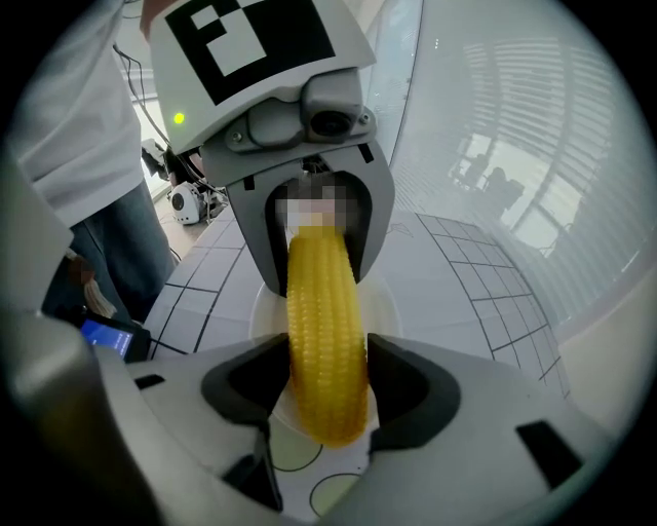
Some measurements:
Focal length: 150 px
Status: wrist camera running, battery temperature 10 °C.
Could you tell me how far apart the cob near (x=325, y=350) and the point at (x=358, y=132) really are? Estimated: 125 millimeters.
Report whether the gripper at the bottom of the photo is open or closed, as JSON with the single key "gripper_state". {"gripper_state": "open"}
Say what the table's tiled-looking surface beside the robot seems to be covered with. It seems to be covered with white tiles or a tile-patterned sheet with dark grid lines.
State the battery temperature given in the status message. The battery temperature is 10 °C.
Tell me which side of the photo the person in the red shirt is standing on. The person is on the left side, but their top is white, not red.
